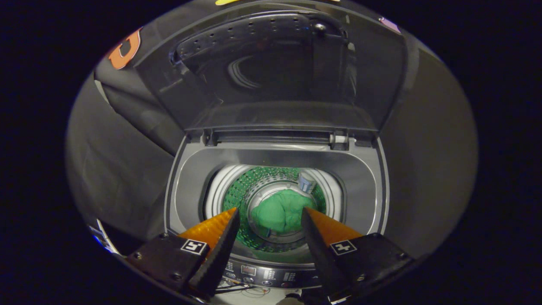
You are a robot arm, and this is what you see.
Prompt: Determine the distance from the top-loading washing machine at (365,180) to point (195,149). A rough figure will do.
Response: 28 centimetres.

Prompt: Going by depth from the camera, is point (342,241) the nearer one relative to point (223,107)? Answer yes or no.
Response: Yes.

Prompt: I'd like the distance from the camera to the top-loading washing machine at (365,180). A rough figure will do.
Response: 16 centimetres.

